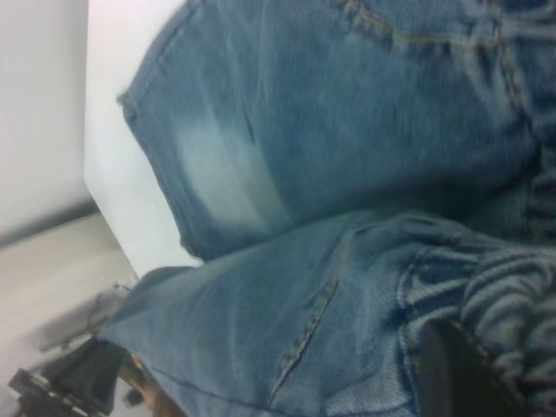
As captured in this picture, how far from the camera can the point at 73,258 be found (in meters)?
1.111

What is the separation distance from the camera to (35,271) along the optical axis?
1.073 metres

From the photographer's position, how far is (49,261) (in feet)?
3.568

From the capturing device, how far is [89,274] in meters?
1.145

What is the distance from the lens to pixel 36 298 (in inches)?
42.90

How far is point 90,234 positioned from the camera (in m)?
1.142
